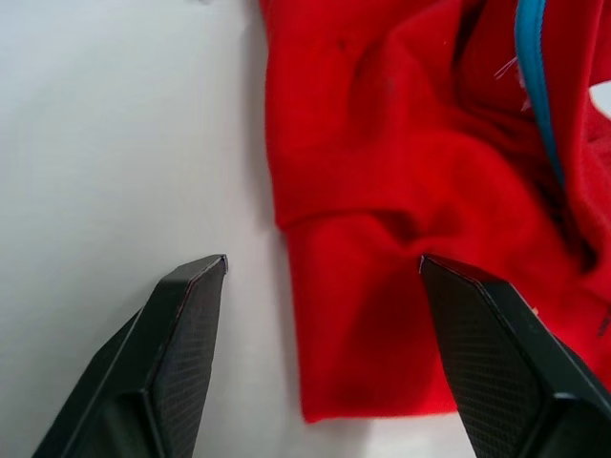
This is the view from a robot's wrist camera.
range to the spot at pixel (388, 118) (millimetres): 115
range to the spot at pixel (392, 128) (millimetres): 114
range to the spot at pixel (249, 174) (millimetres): 117
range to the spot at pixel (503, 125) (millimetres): 136
